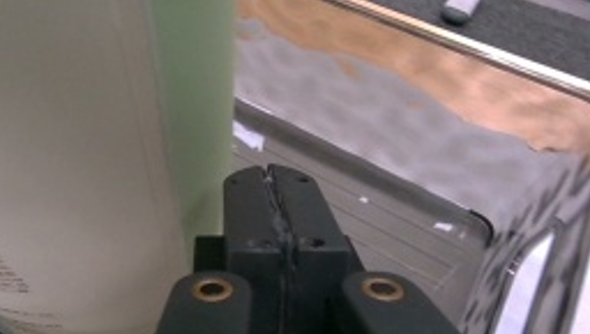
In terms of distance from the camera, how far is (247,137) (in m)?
0.236

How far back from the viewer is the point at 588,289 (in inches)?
8.43

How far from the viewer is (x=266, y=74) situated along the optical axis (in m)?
0.229

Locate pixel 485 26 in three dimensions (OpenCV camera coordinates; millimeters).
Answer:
(465, -350, 1334)

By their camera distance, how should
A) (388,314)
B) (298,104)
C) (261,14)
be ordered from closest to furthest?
1. (388,314)
2. (261,14)
3. (298,104)

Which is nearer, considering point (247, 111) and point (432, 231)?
point (432, 231)

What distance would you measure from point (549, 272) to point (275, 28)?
0.129 metres

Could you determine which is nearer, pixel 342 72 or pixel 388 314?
pixel 388 314

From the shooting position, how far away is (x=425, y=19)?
133.7cm

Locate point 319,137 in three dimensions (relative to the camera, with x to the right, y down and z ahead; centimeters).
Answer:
(1.0, -1.4, 24.1)

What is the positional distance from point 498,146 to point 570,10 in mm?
1417

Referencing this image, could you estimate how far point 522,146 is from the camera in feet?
0.636

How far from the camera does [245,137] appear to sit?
0.774ft

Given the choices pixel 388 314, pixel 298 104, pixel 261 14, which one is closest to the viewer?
pixel 388 314

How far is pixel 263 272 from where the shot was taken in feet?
0.265

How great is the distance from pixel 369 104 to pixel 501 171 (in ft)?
0.184

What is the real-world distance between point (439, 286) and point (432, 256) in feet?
0.042

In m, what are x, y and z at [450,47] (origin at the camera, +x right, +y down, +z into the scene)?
(0.051, -0.040, 0.179)

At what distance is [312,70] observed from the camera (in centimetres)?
21.3

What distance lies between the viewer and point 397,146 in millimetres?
222

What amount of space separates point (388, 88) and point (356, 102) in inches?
0.68

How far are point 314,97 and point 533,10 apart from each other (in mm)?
1358
